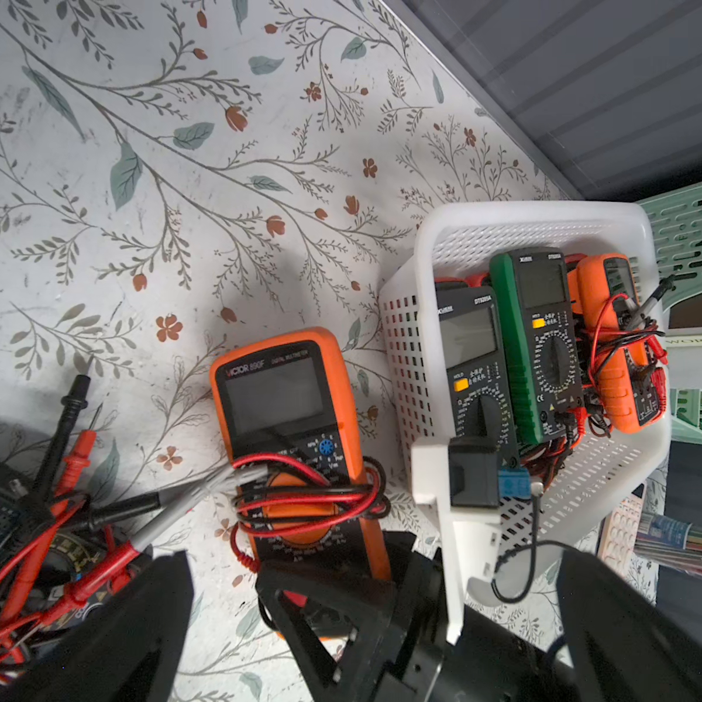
(1) What movement along the gripper's own three axes takes its tips to the smooth white plastic basket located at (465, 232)?
Solution: 68 mm to the right, 32 mm up and 220 mm forward
(2) How far forward, along the gripper's axis, is the matt flower-printed table cover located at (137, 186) from the tips of the jaws?
Solution: approximately 204 mm
(3) how far do the fingers have to go forward to get to the matt orange plastic multimeter located at (629, 393)
Solution: approximately 267 mm
(4) Which way must you shift to be aligned with the matt flower-printed table cover: left or right?
Solution: left
(5) My fingers vs the black multimeter located at (469, 334): how far apart, left to right?
Solution: 82 mm to the right
